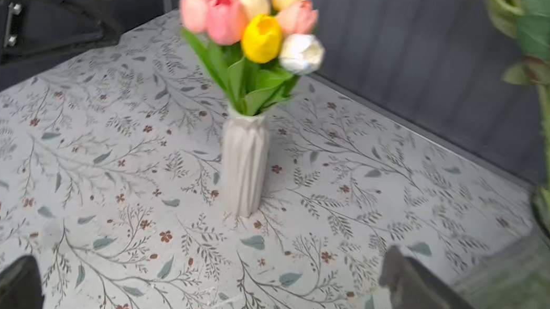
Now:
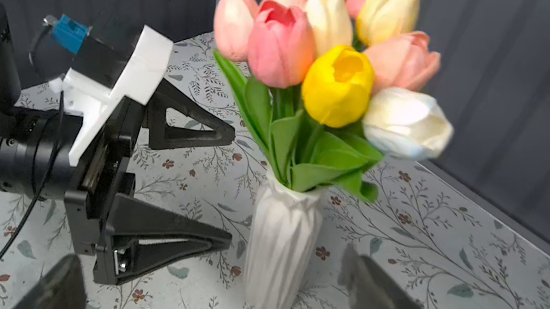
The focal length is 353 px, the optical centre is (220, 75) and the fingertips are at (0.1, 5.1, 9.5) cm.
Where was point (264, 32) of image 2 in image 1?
[215, 12]
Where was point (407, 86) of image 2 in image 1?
[302, 32]
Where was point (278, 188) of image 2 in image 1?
[236, 117]
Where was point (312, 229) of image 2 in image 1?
[264, 141]
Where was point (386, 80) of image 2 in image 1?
[289, 30]
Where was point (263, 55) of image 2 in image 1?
[216, 26]
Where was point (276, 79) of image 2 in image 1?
[226, 39]
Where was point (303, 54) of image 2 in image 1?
[240, 22]
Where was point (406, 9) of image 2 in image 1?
out of view
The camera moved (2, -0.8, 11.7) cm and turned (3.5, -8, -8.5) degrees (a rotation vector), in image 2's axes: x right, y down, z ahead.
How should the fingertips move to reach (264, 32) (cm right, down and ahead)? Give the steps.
In image 1: (215, 12)
Lens distortion: small
Without the rotation = (215, 12) rotated by (-3.5, 8, 8.5) degrees = (272, 37)
Parallax in x = 272 - 264 = 8 px, too small to triangulate
Depth by eye ≈ 18.1 cm
Right of the camera ≈ 2.2 cm
Down from the camera ≈ -2.0 cm
Offset = (right, down, depth) - fingertips = (2.2, -2.0, 18.1) - (0.1, 5.1, 9.5) = (2.1, -7.1, 8.6) cm
Between the fingers? no
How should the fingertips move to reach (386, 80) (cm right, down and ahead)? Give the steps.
In image 1: (289, 30)
Lens distortion: small
Without the rotation = (289, 30) rotated by (-3.5, 8, 8.5) degrees = (346, 65)
Parallax in x = 346 - 386 = -40 px
Pixels from centre = 346 - 220 = 126 px
Depth = (focal length * move right - pixels from centre * move ahead) / parallax = (353 * 2 - 126 * 11.7) / (-40) = (706 - 1474.2) / (-40) = -768.2 / (-40) = 19.2 cm
Right of the camera = (x - centre x) * depth / focal length = (386 - 220) * 19.2 / 353 = 9.0 cm
Down from the camera = (y - centre y) * depth / focal length = (80 - 75) * 19.2 / 353 = 0.3 cm
Offset = (right, down, depth) - fingertips = (9.0, 0.3, 19.2) - (0.1, 5.1, 9.5) = (8.9, -4.8, 9.7) cm
Between the fingers? no
